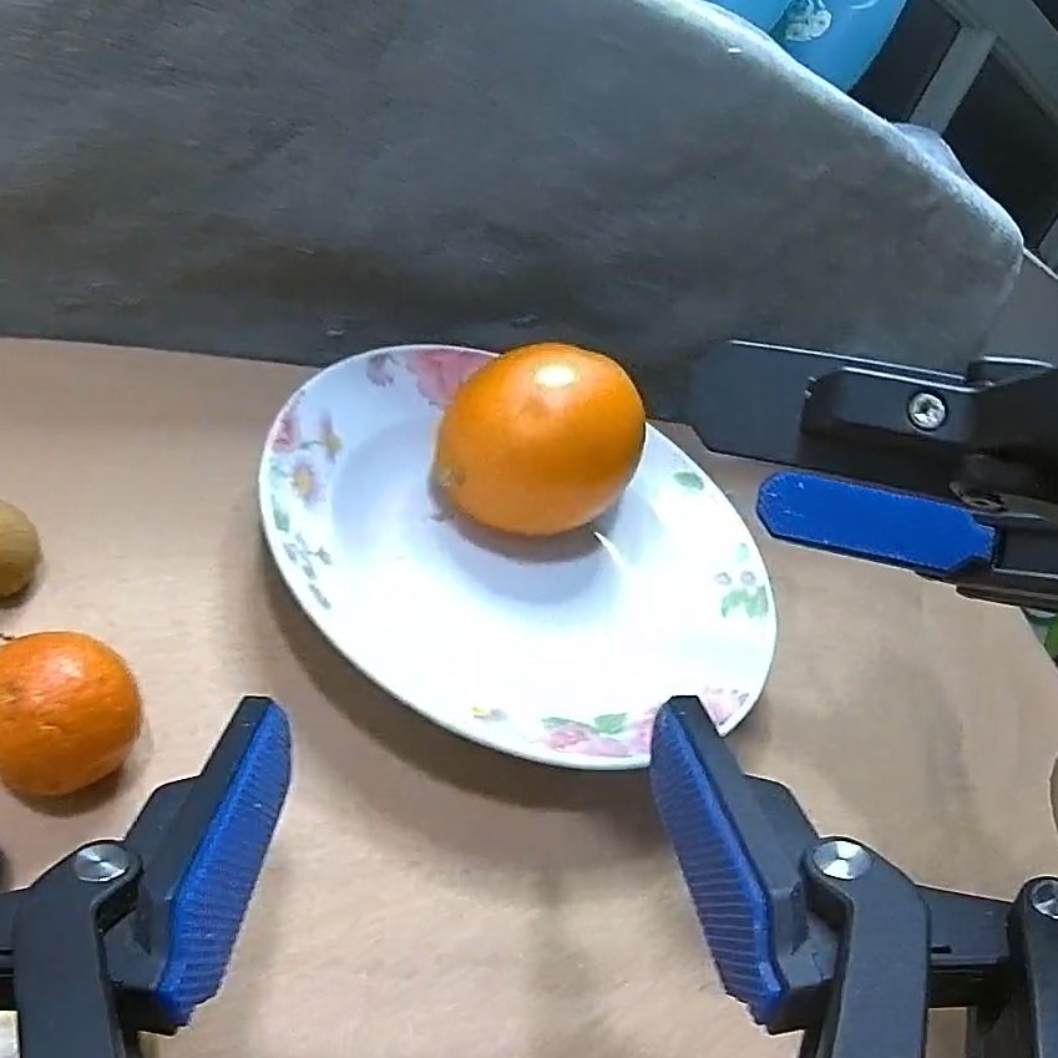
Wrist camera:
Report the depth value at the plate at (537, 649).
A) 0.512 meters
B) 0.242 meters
B) 0.242 meters
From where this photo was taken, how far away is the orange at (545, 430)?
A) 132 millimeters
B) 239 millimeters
B) 239 millimeters
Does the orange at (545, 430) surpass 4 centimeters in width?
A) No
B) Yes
B) Yes
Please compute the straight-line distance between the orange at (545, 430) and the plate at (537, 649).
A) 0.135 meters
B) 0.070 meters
B) 0.070 meters
